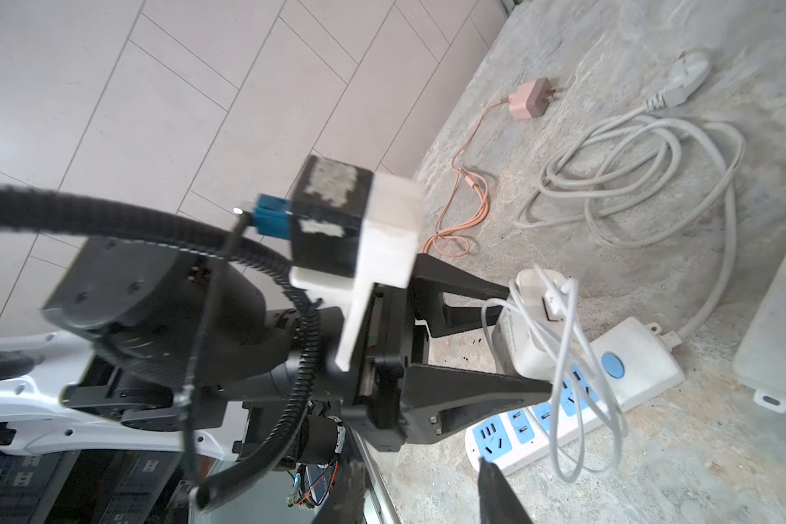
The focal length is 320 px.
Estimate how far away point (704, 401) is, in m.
0.23
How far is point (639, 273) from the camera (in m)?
0.29
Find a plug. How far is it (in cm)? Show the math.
Location: (529, 101)
Opposite edges: (527, 81), (536, 117)
Apparent size = sqrt((536 - 527)**2 + (117 - 81)**2) = 37 px
Real size ~ 4.9 cm
Distance = focal length * real size / apparent size = 320 * 4.9 / 37 = 42.4 cm
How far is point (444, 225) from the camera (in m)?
0.51
